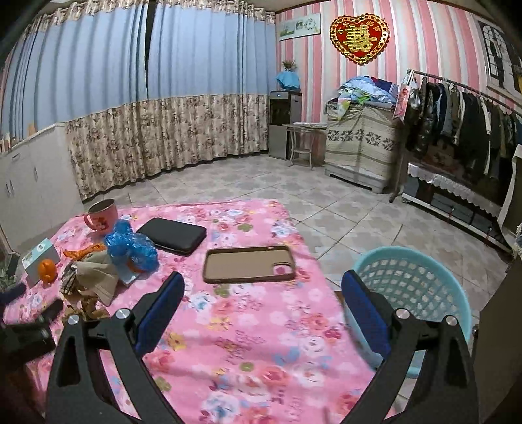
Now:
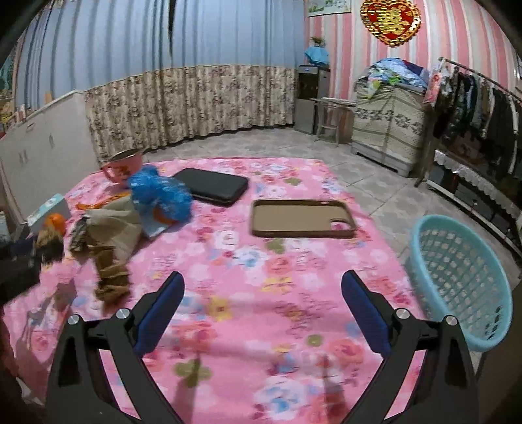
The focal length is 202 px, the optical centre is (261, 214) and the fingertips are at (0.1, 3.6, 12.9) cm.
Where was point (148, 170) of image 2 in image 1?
[122, 224]
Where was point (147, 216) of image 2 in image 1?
[123, 265]
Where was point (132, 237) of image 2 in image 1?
[112, 285]
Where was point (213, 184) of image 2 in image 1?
[176, 235]
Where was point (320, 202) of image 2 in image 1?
[267, 247]
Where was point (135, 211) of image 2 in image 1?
[112, 264]
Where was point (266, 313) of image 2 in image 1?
[209, 345]
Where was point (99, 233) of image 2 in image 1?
[85, 281]
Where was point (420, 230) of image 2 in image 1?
[365, 264]
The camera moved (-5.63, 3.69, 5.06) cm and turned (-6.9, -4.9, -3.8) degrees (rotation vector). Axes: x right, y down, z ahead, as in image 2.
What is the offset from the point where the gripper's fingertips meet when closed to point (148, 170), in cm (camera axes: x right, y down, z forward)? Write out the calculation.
Same point in image 1: (122, 224)
Lens distortion: too large to triangulate
Estimated depth ≈ 28.4 cm
Right of the camera ≈ -18.3 cm
Down from the camera ≈ -7.1 cm
Offset = (right, down, depth) - fingertips = (-18.3, -7.1, 28.4) - (0.1, 3.6, 12.9) = (-18.4, -10.7, 15.5) cm
Between the fingers? no
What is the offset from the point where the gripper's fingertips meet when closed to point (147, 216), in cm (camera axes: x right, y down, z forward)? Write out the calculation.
Same point in image 1: (123, 265)
Lens distortion: too large to triangulate
Estimated depth ≈ 24.6 cm
Right of the camera ≈ -15.7 cm
Down from the camera ≈ 0.3 cm
Offset = (right, down, depth) - fingertips = (-15.7, 0.3, 24.6) - (0.1, 3.6, 12.9) = (-15.8, -3.3, 11.7) cm
Between the fingers? no
